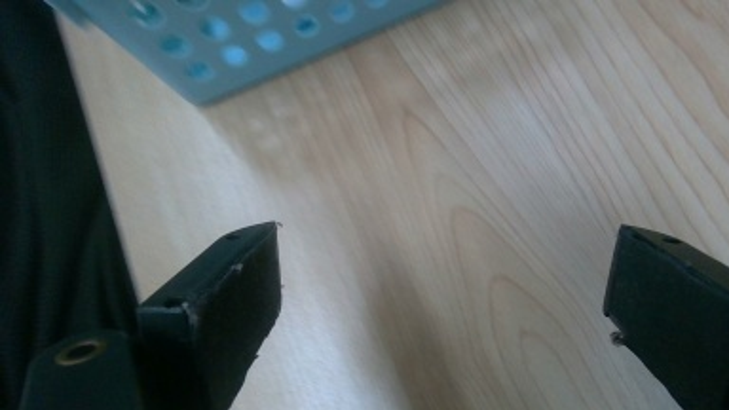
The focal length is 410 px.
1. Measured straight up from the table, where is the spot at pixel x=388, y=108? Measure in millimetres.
~0 millimeters
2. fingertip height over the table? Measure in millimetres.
~42 millimeters
